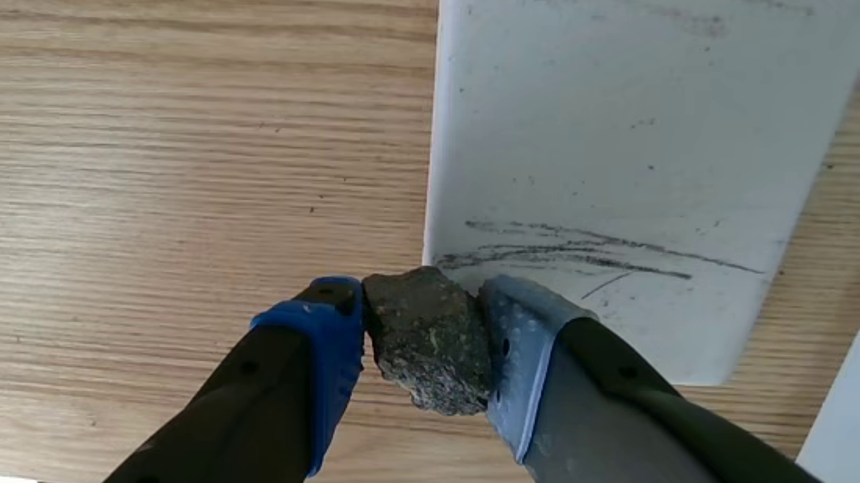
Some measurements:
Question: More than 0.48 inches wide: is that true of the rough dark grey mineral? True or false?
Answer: true

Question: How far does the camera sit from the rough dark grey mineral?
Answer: About 4.8 inches from the camera.

